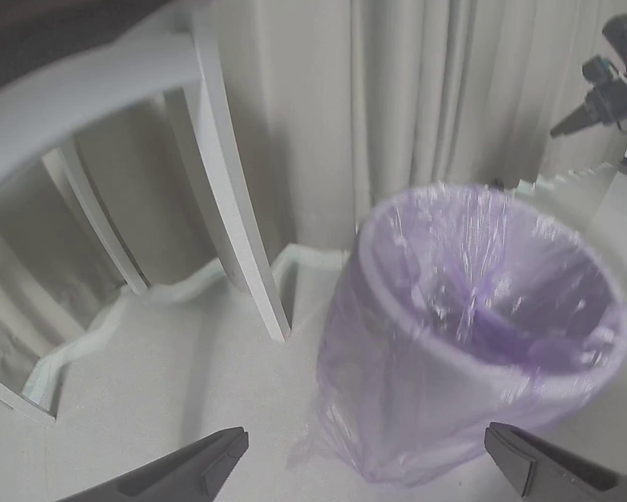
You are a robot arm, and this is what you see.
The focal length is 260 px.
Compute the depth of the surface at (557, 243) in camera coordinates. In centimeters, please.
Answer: Along the camera's viewing axis, the surface at (557, 243) is 19.2 centimeters out.
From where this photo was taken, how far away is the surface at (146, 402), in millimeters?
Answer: The distance from the camera to the surface at (146, 402) is 338 millimeters.
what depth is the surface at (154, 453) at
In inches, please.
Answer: From where the picture was taken, the surface at (154, 453) is about 10.8 inches away.
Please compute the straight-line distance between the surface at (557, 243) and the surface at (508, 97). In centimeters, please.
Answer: A string stretched from the surface at (557, 243) to the surface at (508, 97) would measure 61.9 centimeters.
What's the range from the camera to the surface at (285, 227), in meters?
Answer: In camera coordinates, the surface at (285, 227) has a depth of 0.536 meters.
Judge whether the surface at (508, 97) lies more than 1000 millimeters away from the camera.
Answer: no
